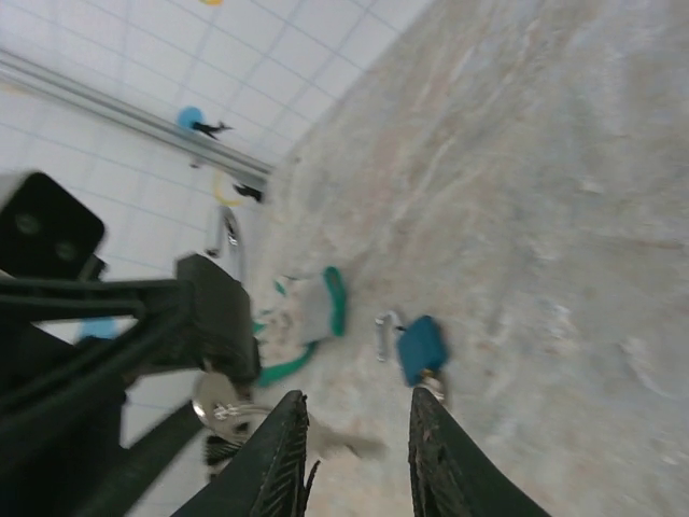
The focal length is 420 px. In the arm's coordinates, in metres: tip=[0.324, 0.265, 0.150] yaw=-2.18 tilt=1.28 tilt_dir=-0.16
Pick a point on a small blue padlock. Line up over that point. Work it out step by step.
Small blue padlock: pixel (422, 347)
Spot straight below the gripper: (664, 463)
Gap right in the picture: about -0.111 m
Gap up in the picture: about 0.081 m
Picture right, in the arm's axes = (cos(yaw), sin(yaw)) = (cos(-2.18), sin(-2.18)) = (-0.572, -0.820)
Picture up, in the arm's axes = (-sin(yaw), cos(yaw)) = (0.820, -0.572)
Move = gap right * picture right + gap up * picture up = -0.111 * (-0.572, -0.820) + 0.081 * (0.820, -0.572) = (0.130, 0.045) m
New position = tip + move = (0.324, 0.265) + (0.130, 0.045) = (0.454, 0.310) m
Length of the move = sqrt(0.130^2 + 0.045^2) = 0.138 m
Lined up before moving (within 0.02 m)? 0.138 >= 0.02, so no
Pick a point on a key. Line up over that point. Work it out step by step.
Key: pixel (219, 401)
Spot straight below the gripper: (664, 463)
Gap right in the picture: about -0.050 m
Gap up in the picture: about 0.011 m
Picture right, in the arm's axes = (cos(yaw), sin(yaw)) = (cos(-2.18), sin(-2.18)) = (-0.572, -0.820)
Picture up, in the arm's axes = (-sin(yaw), cos(yaw)) = (0.820, -0.572)
Move = gap right * picture right + gap up * picture up = -0.050 * (-0.572, -0.820) + 0.011 * (0.820, -0.572) = (0.038, 0.035) m
New position = tip + move = (0.324, 0.265) + (0.038, 0.035) = (0.362, 0.300) m
Length of the move = sqrt(0.038^2 + 0.035^2) = 0.052 m
Lined up before moving (within 0.02 m)? 0.052 >= 0.02, so no
